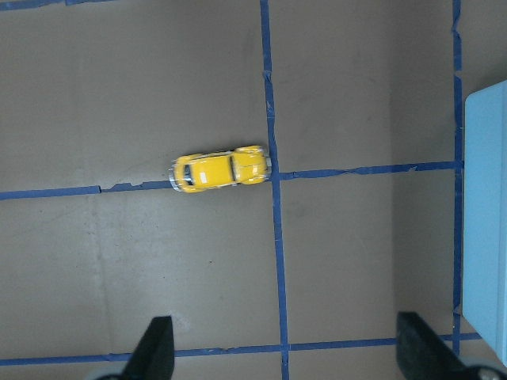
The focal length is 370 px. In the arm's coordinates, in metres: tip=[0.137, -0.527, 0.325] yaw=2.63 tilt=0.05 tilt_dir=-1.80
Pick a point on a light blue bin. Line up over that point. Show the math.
Light blue bin: at (485, 264)
Going straight down, the gripper lands at: (268, 217)
Offset right in the picture ≈ 0.256 m
Offset up in the picture ≈ -0.056 m
Picture right, in the arm's axes = (cos(yaw), sin(yaw)) = (cos(2.63), sin(2.63)) = (-0.872, 0.490)
Picture up, in the arm's axes = (-sin(yaw), cos(yaw)) = (-0.490, -0.872)
Move = offset right · picture right + offset up · picture up = 0.256 · (-0.872, 0.490) + (-0.056) · (-0.490, -0.872) = (-0.196, 0.174) m
Target = tip + move = (0.137, -0.527) + (-0.196, 0.174) = (-0.059, -0.353) m
Distance to move = √((-0.196)² + 0.174²) = 0.262 m
Lined up already (within 0.02 m)? 0.262 ≥ 0.02, so no
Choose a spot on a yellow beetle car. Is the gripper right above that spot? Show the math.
Yellow beetle car: at (196, 173)
Going straight down, the gripper lands at: (268, 217)
Offset right in the picture ≈ -0.089 m
Offset up in the picture ≈ 0.061 m
Picture right, in the arm's axes = (cos(yaw), sin(yaw)) = (cos(2.63), sin(2.63)) = (-0.872, 0.490)
Picture up, in the arm's axes = (-sin(yaw), cos(yaw)) = (-0.490, -0.872)
Move = offset right · picture right + offset up · picture up = -0.089 · (-0.872, 0.490) + 0.061 · (-0.490, -0.872) = (0.048, -0.097) m
Target = tip + move = (0.137, -0.527) + (0.048, -0.097) = (0.185, -0.624) m
Distance to move = √(0.048² + (-0.097)²) = 0.108 m
Lined up (within 0.02 m)? 0.108 ≥ 0.02, so no
